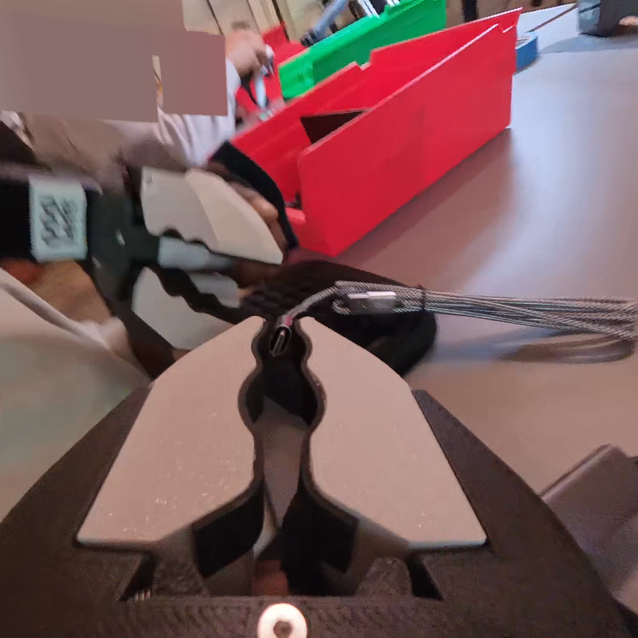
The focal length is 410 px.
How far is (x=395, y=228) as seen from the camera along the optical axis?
41.3 centimetres

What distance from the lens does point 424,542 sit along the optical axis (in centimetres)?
6.3

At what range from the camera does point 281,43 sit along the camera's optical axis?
70.71 inches

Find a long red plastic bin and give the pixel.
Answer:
(402, 154)

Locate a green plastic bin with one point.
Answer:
(365, 42)

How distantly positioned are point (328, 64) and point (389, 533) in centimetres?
86.8

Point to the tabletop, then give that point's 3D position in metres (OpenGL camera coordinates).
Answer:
(588, 175), at (0.213, 0.113, -0.364)

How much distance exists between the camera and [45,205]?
0.21m

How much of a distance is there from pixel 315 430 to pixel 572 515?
0.12 m

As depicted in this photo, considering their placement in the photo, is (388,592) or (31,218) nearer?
(388,592)

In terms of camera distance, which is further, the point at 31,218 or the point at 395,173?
the point at 395,173

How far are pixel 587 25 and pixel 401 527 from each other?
30.87 inches

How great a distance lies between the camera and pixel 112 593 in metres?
0.05

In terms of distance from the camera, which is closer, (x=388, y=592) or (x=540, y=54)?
(x=388, y=592)

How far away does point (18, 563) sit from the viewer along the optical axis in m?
0.05

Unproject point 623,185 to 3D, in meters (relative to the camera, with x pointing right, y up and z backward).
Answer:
(0.221, 0.095, -0.336)

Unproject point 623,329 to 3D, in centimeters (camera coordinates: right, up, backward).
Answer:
(15.4, -0.8, -22.7)

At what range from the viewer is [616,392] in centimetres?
20.8

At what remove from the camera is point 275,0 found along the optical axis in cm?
517.1

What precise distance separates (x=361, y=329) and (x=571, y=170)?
0.24m
